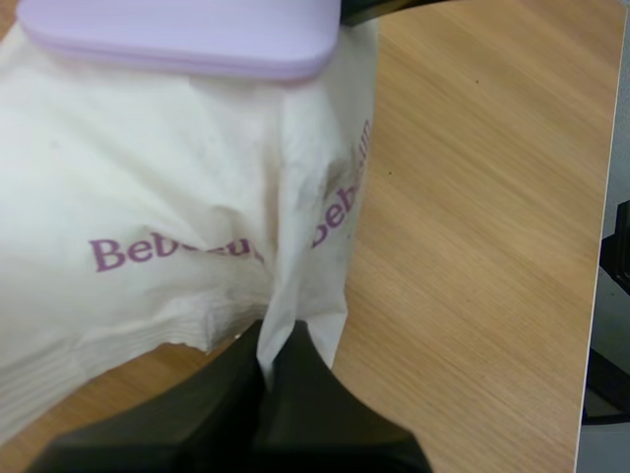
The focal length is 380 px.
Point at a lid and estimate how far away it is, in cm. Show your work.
Location: (250, 38)
Endpoints: (31, 39), (336, 39)
Apparent span = 336 - 31 = 305 px
True span ≈ 6.2 cm
Depth = focal length × true span / apparent span = 380 × 6.2 / 305 = 7.7 cm
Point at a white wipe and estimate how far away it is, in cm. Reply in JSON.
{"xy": [178, 209], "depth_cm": 8.9}
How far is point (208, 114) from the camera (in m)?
0.084
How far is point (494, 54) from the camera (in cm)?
32.4
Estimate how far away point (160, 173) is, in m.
0.085
